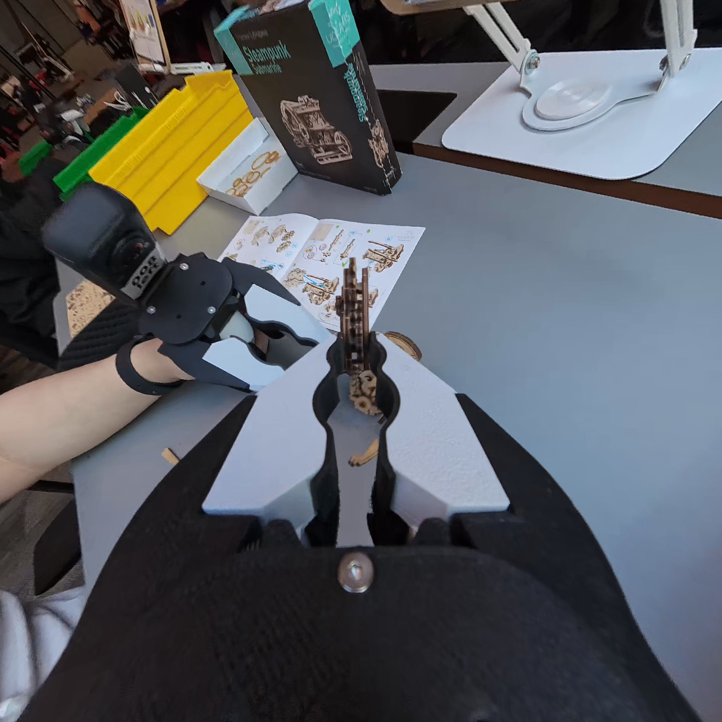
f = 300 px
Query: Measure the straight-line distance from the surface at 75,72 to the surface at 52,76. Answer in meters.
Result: Estimated: 0.46m.
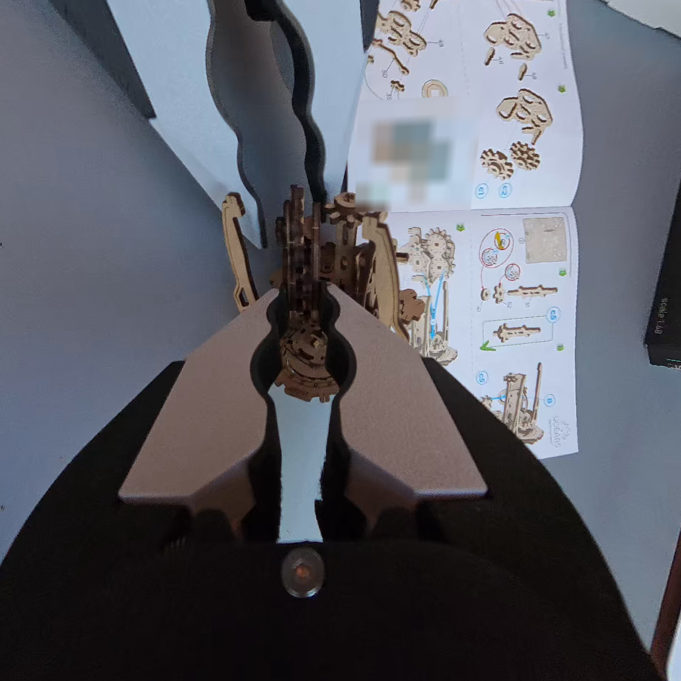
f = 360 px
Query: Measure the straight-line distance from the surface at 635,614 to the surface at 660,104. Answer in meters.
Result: Estimated: 0.33m.
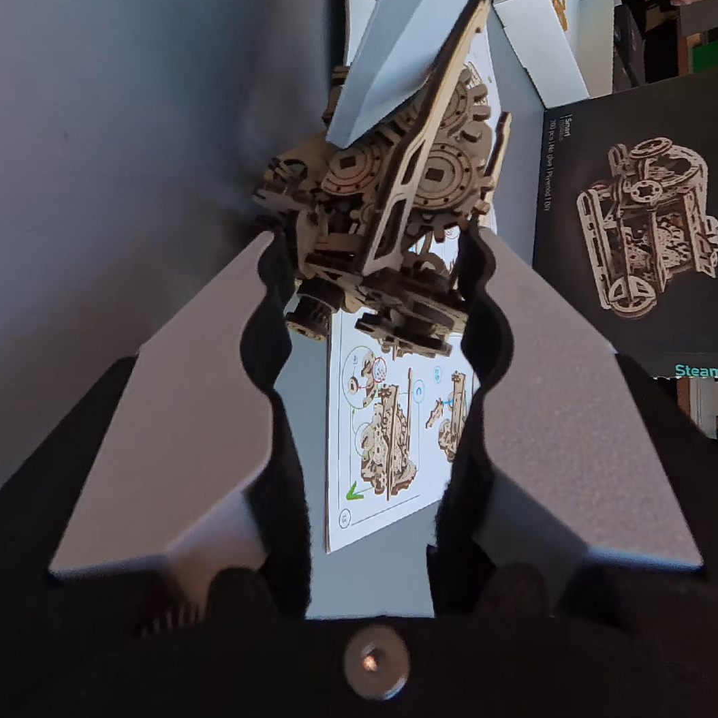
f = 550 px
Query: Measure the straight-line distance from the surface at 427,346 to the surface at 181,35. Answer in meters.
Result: Estimated: 0.11m.
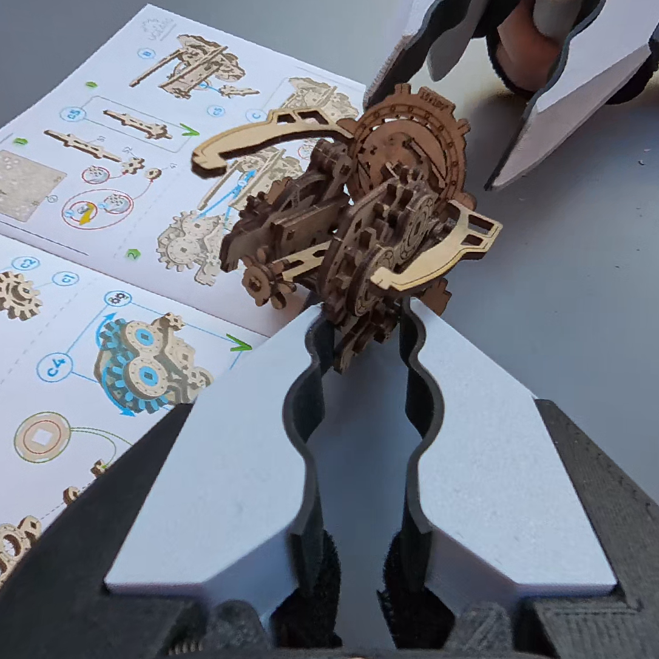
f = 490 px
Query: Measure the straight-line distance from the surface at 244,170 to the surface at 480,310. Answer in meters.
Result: Estimated: 0.12m.
